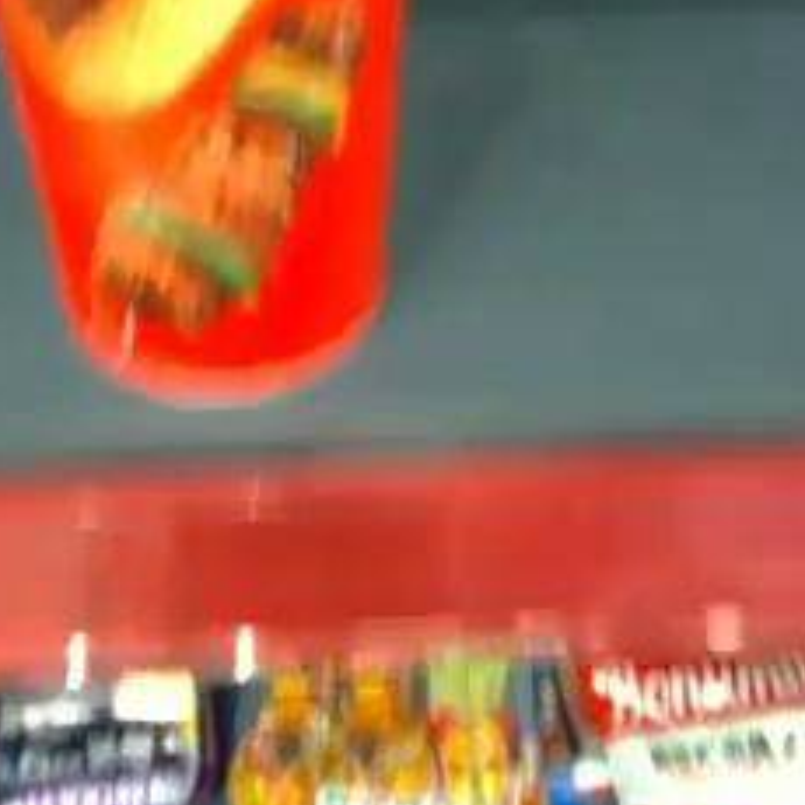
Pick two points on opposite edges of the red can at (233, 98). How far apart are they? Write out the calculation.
Actual size ≈ 6.0 cm
Opposite edges: (19, 98), (397, 98)
Size in pixels = 397 − 19 = 378 px
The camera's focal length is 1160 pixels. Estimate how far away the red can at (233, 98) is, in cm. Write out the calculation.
Distance = focal length × actual size ÷ size in pixels = 1160 × 6.0 ÷ 378 = 18.4 cm
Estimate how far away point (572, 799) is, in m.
0.572
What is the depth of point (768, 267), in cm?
23.9
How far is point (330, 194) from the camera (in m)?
0.189
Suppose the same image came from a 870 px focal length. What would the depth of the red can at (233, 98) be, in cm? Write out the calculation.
Distance = focal length × actual size ÷ size in pixels = 870 × 6.0 ÷ 378 = 13.8 cm
